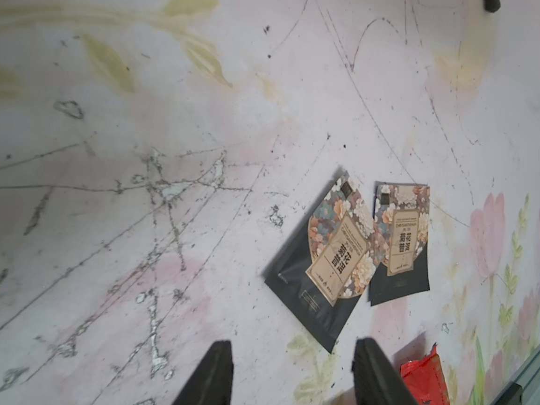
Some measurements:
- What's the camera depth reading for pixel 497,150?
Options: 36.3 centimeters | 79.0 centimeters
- 36.3 centimeters
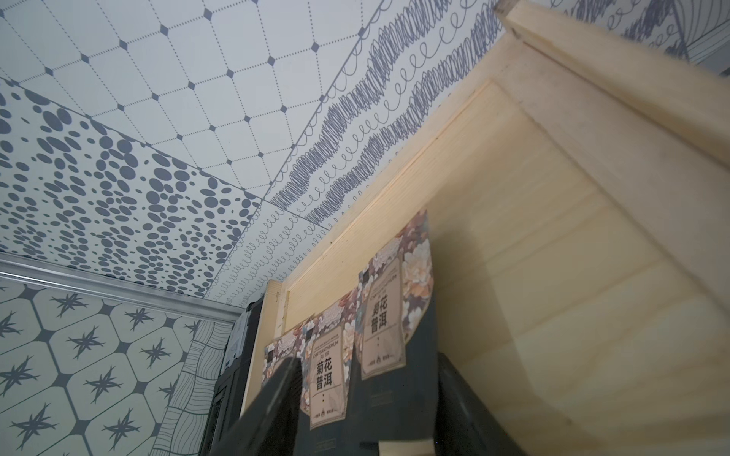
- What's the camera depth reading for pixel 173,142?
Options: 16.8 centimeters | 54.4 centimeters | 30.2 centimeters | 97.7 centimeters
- 30.2 centimeters
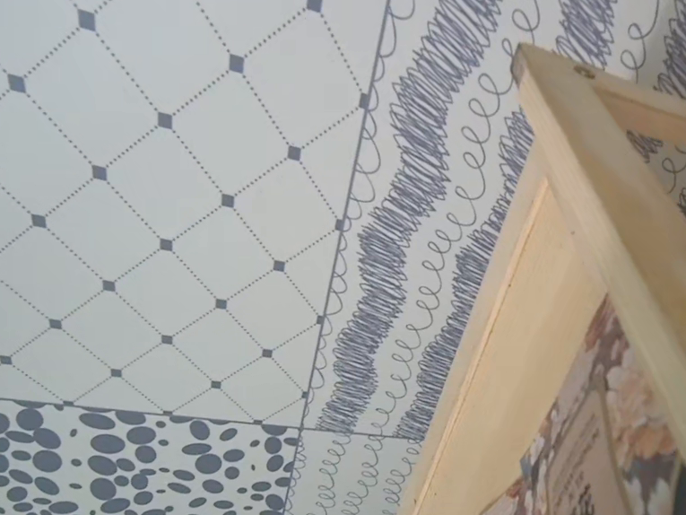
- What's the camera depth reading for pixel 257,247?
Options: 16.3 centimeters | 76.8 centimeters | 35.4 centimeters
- 35.4 centimeters
